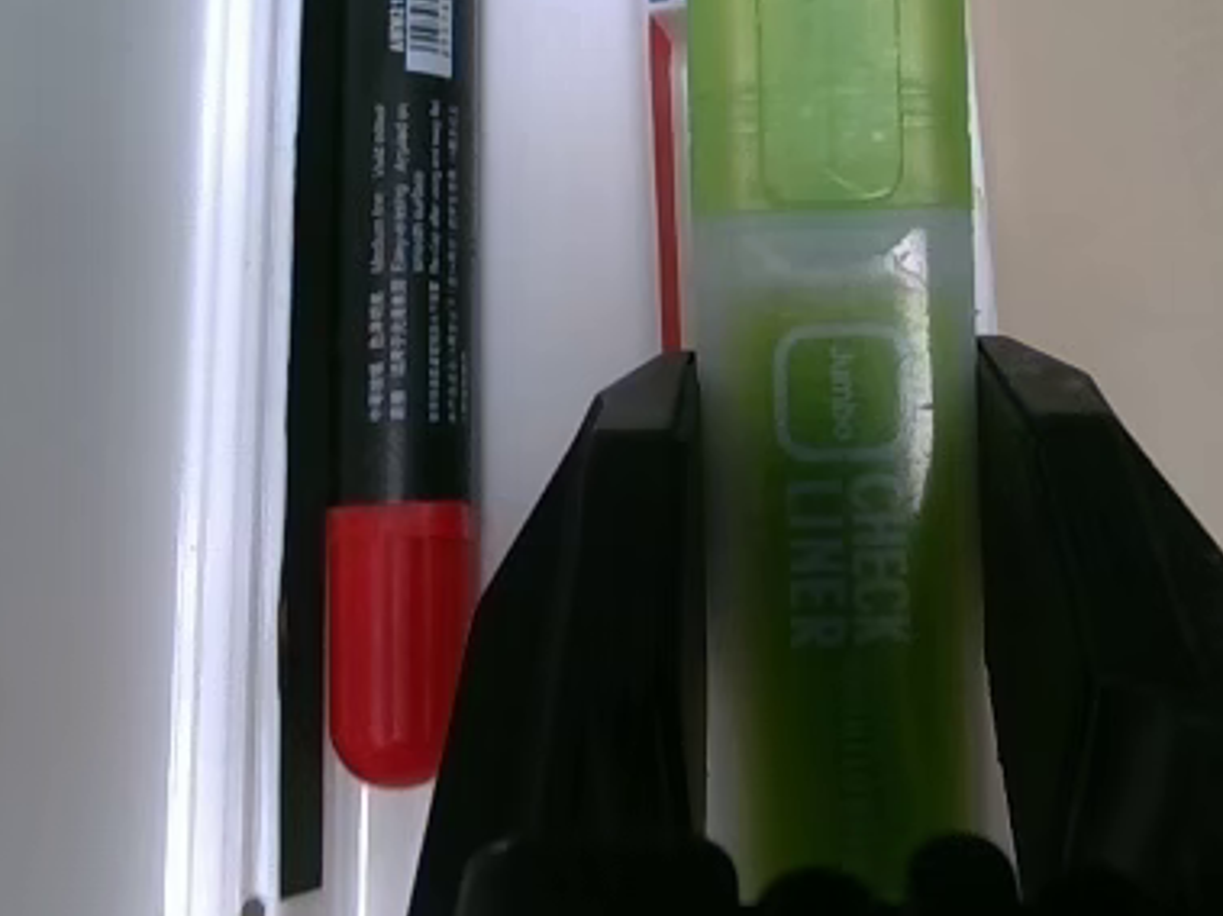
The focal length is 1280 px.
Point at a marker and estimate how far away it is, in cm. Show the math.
Position in the image: (398, 533)
Endpoints: (341, 301), (473, 301)
Span in the image = 473 - 341 = 132 px
Real span ≈ 1.6 cm
Depth = focal length × real span / span in the image = 1280 × 1.6 / 132 = 15.5 cm
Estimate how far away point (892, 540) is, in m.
0.108
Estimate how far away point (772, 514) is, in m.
0.109
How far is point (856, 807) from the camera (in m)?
0.106
